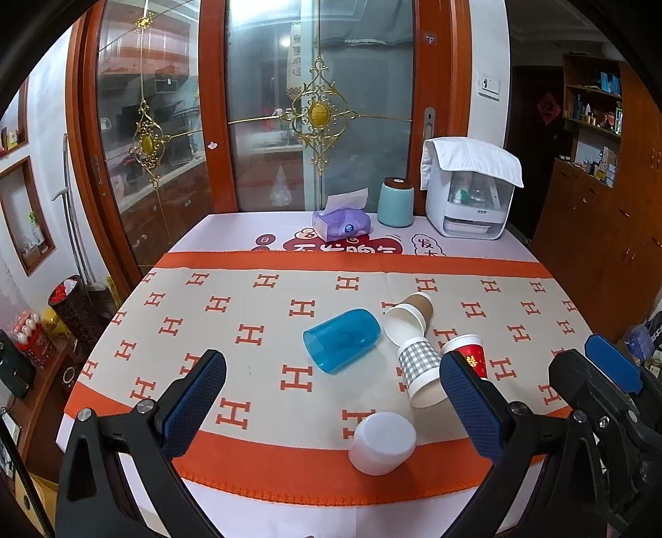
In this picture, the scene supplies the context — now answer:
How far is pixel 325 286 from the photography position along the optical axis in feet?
1.701

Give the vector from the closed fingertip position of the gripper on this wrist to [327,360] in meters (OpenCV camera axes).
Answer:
(-0.002, 0.074, 0.208)

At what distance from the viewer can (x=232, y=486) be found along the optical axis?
0.705 feet

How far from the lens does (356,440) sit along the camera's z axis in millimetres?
212

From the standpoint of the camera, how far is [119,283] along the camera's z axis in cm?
102.0

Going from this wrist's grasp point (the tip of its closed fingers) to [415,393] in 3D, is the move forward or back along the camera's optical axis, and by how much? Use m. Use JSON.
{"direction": "forward", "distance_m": 0.150}

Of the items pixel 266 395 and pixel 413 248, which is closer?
pixel 266 395

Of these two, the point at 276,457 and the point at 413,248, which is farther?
the point at 413,248

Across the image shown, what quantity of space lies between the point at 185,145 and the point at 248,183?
315 millimetres

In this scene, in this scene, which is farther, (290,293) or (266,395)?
(290,293)

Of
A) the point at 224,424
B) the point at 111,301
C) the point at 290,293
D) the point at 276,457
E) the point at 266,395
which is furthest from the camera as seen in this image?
the point at 111,301

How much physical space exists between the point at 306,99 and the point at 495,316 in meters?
0.775

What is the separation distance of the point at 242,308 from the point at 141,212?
0.943 metres

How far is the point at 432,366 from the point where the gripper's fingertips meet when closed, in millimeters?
216

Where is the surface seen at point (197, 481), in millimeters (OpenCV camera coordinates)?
(-165, 250, 210)

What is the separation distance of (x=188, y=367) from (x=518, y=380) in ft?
1.796

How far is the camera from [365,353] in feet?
1.272

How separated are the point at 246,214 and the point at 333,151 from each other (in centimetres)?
36.2

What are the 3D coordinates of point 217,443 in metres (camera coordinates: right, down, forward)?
(-0.147, 0.212, 0.259)

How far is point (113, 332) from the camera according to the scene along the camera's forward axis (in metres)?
0.386

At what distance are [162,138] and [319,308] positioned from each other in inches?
34.89

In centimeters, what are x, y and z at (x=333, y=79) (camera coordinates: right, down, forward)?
(1.0, -60.8, 59.2)

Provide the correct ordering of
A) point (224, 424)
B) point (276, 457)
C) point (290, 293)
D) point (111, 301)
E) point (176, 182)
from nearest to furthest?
point (276, 457) < point (224, 424) < point (290, 293) < point (176, 182) < point (111, 301)

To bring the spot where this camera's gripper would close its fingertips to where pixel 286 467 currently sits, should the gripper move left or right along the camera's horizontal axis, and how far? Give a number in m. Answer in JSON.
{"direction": "left", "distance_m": 0.051}

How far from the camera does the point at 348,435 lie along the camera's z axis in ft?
0.921

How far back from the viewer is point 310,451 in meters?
0.262

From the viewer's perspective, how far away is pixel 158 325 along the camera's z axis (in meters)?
0.416
